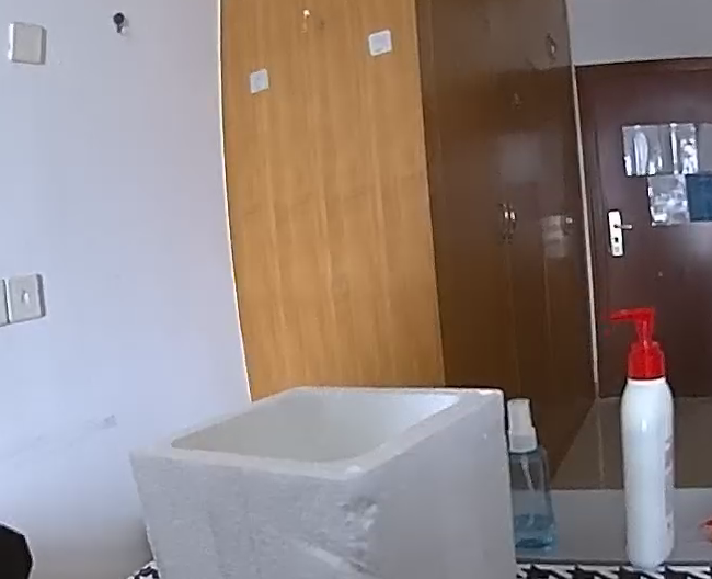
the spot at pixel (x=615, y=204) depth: 374.6cm.
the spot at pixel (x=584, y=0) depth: 373.0cm.
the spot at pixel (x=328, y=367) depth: 177.0cm.
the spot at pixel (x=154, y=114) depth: 161.1cm.
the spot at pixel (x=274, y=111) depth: 177.6cm.
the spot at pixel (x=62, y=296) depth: 134.1cm.
